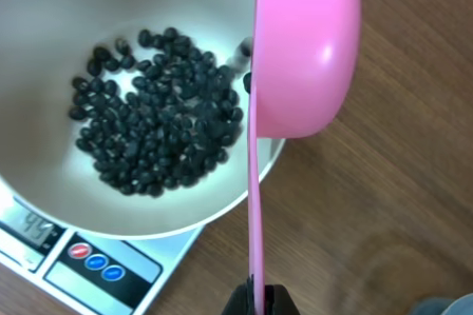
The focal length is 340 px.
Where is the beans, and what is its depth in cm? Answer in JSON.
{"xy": [154, 114], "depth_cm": 23.5}
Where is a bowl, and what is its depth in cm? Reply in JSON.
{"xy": [12, 61], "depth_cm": 18.8}
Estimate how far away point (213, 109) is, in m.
0.238
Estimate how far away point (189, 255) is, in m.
0.274
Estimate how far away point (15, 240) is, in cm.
23.8
